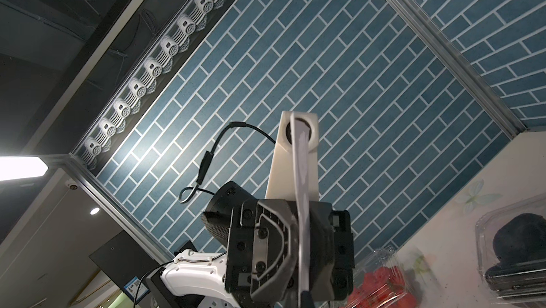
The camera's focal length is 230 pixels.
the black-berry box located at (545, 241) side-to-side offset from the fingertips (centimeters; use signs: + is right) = 35.6
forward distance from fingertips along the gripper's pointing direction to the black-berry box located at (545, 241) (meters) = 0.189
